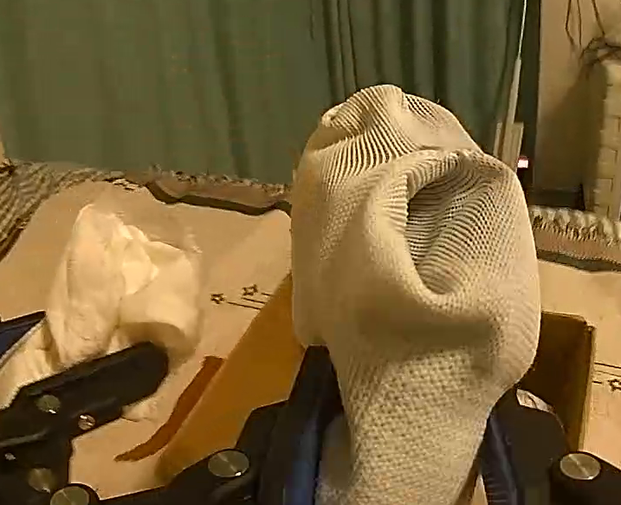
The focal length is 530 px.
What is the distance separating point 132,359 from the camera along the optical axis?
0.159 m

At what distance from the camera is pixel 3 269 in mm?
594

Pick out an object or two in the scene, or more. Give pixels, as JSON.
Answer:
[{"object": "grey-white mesh sock", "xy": [412, 301]}, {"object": "cream cloth", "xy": [108, 283]}]

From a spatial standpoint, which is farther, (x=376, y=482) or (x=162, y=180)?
(x=162, y=180)

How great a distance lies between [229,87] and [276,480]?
5.504ft

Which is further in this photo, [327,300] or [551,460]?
[327,300]

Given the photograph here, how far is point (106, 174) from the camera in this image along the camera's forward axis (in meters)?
0.815

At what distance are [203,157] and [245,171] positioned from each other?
0.764ft

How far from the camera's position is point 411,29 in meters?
1.989

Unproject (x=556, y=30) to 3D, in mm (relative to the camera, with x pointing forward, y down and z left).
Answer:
(1705, -827, -891)

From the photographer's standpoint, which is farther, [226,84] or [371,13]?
[371,13]

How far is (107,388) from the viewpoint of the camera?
14.9 cm

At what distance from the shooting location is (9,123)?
3.215 ft

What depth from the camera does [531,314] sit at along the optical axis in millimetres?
99

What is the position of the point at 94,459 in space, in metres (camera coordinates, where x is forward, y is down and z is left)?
(0.396, 0.170, 0.185)

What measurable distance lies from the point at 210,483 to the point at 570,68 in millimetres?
2062

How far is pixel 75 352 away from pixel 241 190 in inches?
22.02

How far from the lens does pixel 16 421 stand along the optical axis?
123mm
